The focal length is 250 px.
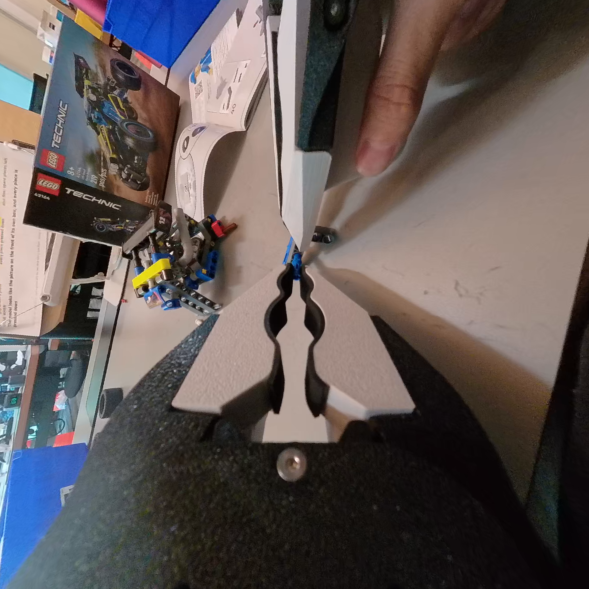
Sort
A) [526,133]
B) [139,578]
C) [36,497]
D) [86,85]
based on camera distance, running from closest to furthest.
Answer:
[139,578]
[526,133]
[86,85]
[36,497]

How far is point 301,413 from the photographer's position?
0.510 feet

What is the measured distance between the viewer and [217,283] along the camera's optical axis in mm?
247

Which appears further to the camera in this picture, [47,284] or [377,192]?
[47,284]

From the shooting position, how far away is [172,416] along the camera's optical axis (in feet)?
0.205

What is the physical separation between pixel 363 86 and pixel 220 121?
0.798 ft

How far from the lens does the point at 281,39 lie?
0.086 meters

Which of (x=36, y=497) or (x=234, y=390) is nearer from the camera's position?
(x=234, y=390)

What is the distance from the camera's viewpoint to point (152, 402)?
2.57 inches

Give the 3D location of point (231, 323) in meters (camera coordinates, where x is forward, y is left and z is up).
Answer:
(0.092, 0.024, -0.011)

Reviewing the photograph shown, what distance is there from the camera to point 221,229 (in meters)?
0.242

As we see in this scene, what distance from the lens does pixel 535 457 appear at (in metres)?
0.085

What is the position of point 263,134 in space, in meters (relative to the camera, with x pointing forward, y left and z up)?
(0.229, 0.028, 0.148)

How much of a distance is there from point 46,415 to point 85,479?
2.093m

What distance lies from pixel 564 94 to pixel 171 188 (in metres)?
0.418

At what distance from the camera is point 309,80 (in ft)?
0.250

